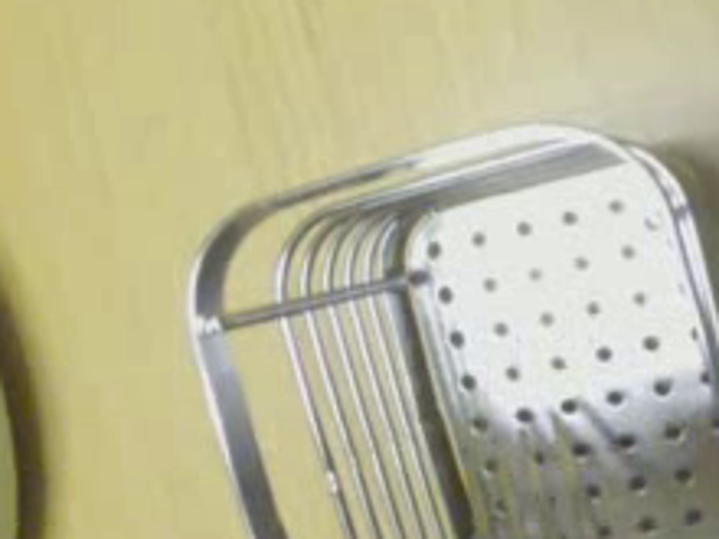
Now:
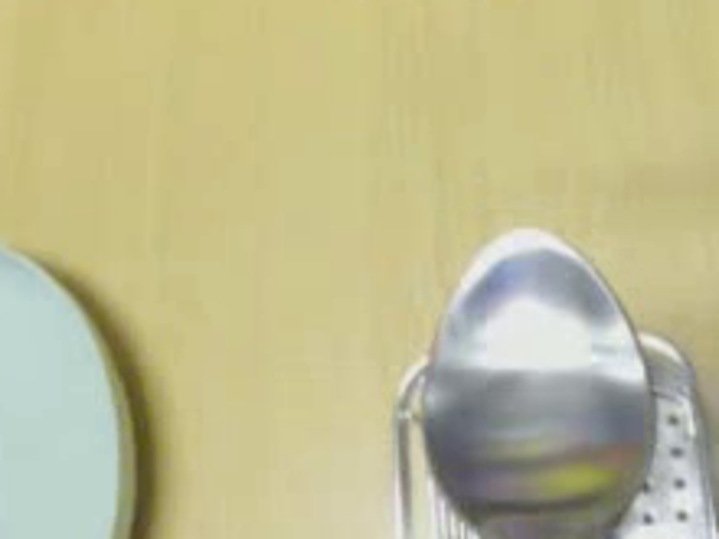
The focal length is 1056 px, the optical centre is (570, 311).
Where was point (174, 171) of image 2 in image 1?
out of view
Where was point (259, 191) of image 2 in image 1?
out of view
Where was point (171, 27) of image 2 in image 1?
out of view
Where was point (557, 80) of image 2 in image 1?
out of view
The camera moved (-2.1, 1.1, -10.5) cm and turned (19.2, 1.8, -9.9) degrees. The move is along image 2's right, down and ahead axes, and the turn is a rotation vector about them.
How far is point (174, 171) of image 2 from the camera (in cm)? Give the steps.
In image 1: out of view, so can't triangulate
Estimated depth ~ 39.7 cm
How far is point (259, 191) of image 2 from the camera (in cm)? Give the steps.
In image 1: out of view, so can't triangulate
Estimated depth ~ 38.8 cm
